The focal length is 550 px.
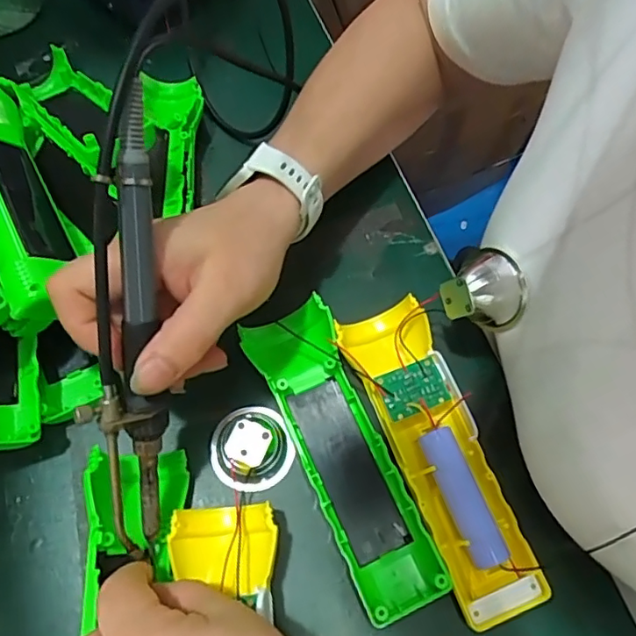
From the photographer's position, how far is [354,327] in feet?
1.095

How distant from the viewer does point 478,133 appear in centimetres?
112.8

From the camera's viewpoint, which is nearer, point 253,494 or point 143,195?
point 143,195

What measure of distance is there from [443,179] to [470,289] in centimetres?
94.5

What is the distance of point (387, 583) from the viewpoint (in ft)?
0.911

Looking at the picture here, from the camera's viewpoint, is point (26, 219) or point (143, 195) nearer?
point (143, 195)

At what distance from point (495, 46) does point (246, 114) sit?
0.195m

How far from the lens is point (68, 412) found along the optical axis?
0.978 ft

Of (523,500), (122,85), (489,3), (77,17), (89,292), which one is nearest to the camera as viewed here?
(122,85)

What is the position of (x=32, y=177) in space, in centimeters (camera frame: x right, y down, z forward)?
(-16.3, -8.0, 30.9)

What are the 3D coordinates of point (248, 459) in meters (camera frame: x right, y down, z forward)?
(-0.035, 0.071, 0.281)

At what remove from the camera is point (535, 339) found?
0.910 ft

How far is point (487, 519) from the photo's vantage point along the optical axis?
27.2cm

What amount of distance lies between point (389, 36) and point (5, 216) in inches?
9.38

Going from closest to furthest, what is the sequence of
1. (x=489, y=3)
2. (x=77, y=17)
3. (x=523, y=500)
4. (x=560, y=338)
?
1. (x=560, y=338)
2. (x=489, y=3)
3. (x=523, y=500)
4. (x=77, y=17)

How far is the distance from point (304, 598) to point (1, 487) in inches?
6.64

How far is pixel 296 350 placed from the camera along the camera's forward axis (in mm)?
325

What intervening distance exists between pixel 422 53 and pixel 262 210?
15.5 cm

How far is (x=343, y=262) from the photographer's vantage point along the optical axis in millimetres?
357

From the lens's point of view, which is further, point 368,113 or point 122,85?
point 368,113

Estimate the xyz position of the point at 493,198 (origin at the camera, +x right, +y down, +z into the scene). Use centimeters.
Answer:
(38.3, -26.2, 121.6)

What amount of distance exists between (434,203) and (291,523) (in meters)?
1.011

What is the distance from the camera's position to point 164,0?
0.412 metres
